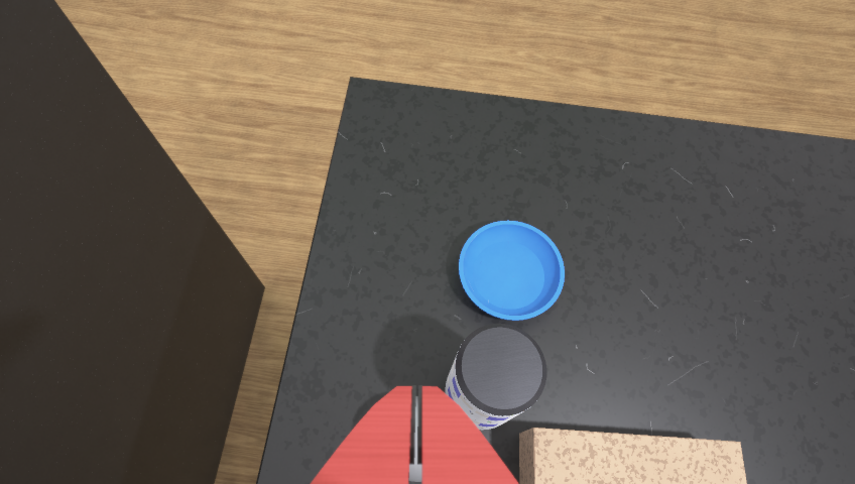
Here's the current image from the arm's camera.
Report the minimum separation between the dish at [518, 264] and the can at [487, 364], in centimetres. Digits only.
3

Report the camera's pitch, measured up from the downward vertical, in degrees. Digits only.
24

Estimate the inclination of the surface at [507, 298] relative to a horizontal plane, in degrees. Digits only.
0

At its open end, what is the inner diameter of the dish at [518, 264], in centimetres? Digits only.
9

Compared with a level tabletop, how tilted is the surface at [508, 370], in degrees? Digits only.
0

